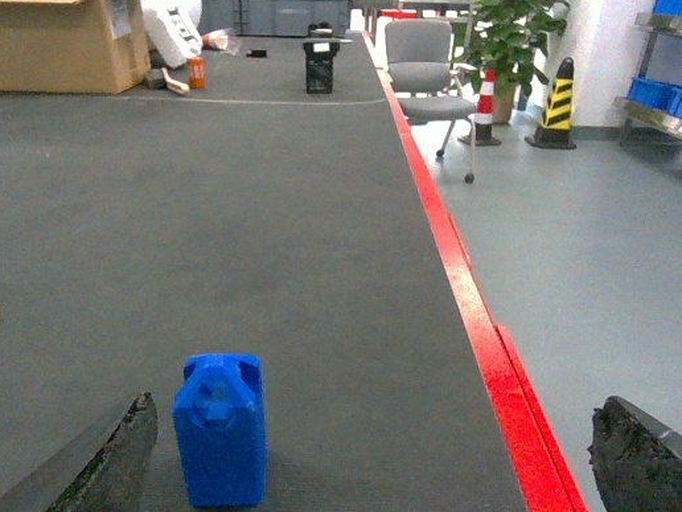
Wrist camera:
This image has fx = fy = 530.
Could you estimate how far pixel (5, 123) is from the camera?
113 centimetres
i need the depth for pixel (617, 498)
9 centimetres
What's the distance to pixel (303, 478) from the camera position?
34 centimetres
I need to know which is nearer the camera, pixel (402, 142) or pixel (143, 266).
pixel (143, 266)
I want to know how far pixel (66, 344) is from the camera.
46 centimetres
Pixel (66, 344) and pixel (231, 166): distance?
53 centimetres
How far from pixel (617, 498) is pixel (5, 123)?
134 centimetres
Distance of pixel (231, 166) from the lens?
93 centimetres
